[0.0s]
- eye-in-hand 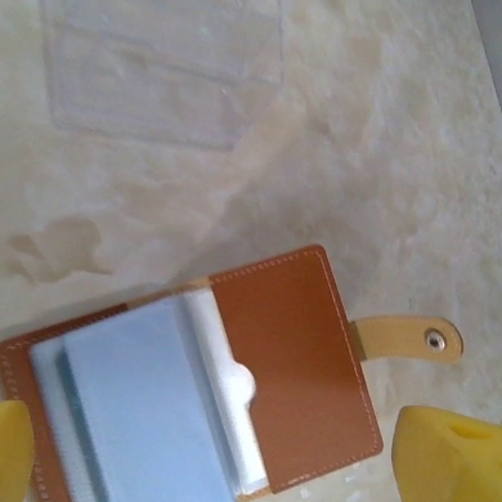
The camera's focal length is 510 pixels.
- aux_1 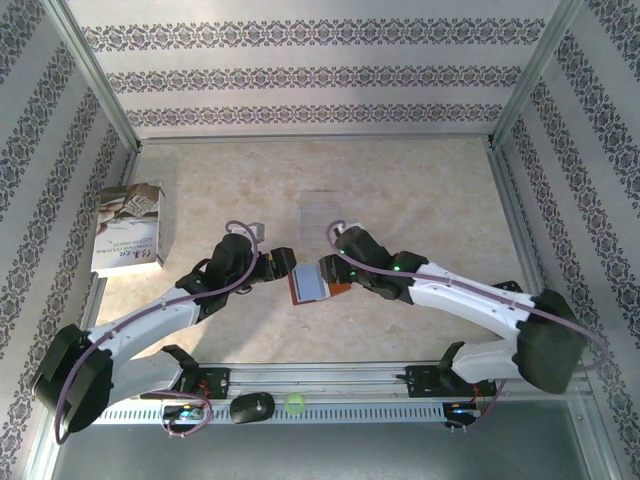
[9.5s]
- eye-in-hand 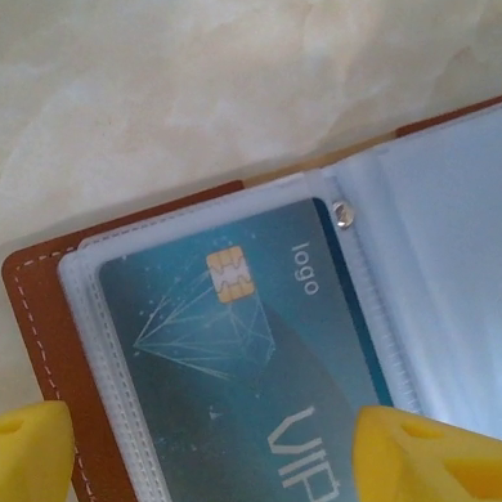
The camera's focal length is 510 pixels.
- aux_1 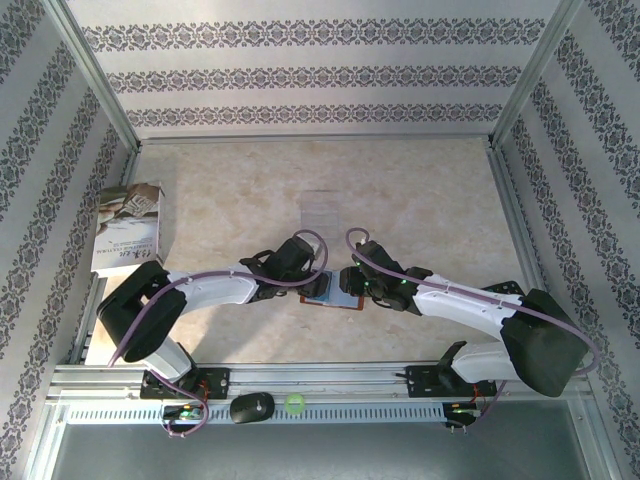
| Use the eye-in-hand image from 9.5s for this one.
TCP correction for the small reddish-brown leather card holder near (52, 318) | left: 3.5 cm, then up: 1.0 cm |
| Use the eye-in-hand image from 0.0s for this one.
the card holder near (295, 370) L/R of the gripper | right |
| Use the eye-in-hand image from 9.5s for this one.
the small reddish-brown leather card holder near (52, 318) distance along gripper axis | 2.2 cm |
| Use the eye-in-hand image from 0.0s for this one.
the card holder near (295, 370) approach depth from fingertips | 11.6 cm |
